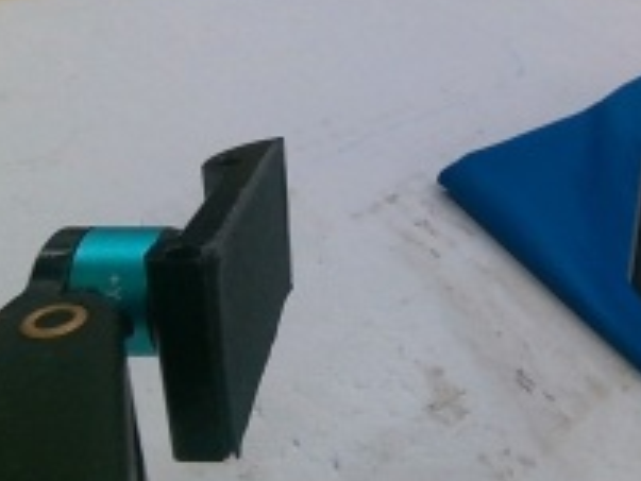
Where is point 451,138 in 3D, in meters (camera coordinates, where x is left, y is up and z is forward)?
(-0.067, 0.052, 0.343)

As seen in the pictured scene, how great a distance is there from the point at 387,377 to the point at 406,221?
80 mm

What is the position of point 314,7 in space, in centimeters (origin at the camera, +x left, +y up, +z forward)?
(0.3, 14.7, 42.9)

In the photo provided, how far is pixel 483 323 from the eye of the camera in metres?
0.260

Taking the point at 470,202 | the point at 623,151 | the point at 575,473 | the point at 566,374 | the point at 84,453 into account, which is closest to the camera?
the point at 84,453

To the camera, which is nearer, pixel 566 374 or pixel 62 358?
pixel 62 358

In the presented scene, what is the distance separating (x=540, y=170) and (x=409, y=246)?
8.1 centimetres

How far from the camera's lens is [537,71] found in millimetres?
402

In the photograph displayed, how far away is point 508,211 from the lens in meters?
0.296

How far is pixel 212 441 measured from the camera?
0.278 ft

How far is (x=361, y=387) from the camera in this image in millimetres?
237

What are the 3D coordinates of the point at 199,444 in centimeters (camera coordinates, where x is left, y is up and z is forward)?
(1.4, -2.4, 8.5)

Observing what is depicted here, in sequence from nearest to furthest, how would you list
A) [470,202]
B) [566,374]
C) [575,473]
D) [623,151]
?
1. [575,473]
2. [566,374]
3. [470,202]
4. [623,151]

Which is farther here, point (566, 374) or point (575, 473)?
point (566, 374)

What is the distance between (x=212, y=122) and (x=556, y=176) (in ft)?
0.543

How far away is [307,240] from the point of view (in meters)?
0.283

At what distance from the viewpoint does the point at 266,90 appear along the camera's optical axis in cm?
35.8

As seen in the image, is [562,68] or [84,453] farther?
[562,68]

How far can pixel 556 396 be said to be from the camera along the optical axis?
0.785 feet

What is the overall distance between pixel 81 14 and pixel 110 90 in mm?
80

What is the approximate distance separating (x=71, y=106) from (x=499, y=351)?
0.224 metres

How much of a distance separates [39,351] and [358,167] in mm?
261

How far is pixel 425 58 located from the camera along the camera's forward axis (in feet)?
1.307
